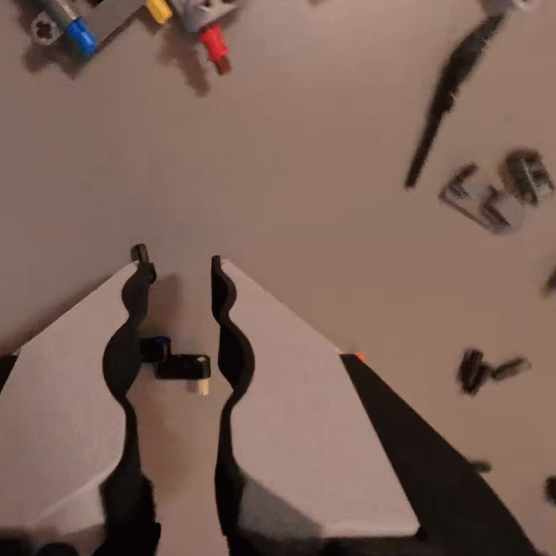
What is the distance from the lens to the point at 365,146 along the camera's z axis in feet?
0.608

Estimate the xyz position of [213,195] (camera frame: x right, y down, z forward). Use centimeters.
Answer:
(-2.7, -3.1, 17.2)

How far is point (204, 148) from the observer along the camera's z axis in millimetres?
167

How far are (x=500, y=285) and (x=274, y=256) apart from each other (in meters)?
0.100

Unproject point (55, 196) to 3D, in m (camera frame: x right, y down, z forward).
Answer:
(-0.082, -0.030, 0.155)

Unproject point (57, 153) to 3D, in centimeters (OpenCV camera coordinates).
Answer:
(-7.8, -4.4, 15.1)

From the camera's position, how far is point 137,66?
0.499ft

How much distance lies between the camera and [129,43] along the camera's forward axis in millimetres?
150

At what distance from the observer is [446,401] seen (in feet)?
0.764

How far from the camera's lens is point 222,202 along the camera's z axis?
17.4 cm

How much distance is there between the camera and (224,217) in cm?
17.6

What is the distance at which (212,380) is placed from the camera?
194 millimetres

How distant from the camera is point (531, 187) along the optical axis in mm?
202
